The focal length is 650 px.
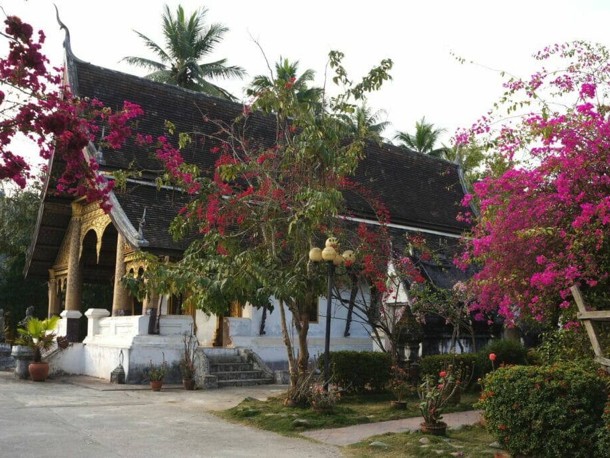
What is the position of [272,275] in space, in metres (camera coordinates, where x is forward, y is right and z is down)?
(10.65, -0.54, 0.75)

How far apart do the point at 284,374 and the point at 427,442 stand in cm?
797

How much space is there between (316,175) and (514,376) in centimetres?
557

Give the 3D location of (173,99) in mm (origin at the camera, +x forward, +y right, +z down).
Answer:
(20019, -4064, -4012)

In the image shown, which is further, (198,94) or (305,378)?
(198,94)

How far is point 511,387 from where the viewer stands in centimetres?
726

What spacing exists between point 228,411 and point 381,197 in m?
12.3

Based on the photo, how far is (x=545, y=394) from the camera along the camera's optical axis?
6.96 m

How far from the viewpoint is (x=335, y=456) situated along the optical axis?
7.90 meters

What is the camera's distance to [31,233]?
2717 centimetres

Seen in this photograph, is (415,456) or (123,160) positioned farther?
(123,160)

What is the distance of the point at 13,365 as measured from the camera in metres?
19.5

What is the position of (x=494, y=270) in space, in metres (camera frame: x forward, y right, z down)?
(9.44, 2.75, 0.61)

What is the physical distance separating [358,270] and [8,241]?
18.6 m

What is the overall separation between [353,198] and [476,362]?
7.83 m

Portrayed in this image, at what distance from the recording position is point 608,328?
828cm

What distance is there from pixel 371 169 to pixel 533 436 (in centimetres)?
1686

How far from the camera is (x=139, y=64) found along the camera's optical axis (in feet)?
120

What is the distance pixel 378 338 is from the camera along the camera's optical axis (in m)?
13.9

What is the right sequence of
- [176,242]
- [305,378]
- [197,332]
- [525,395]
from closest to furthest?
[525,395], [305,378], [176,242], [197,332]

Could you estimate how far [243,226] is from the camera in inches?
474

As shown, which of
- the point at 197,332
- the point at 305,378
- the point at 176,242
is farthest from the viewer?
the point at 197,332
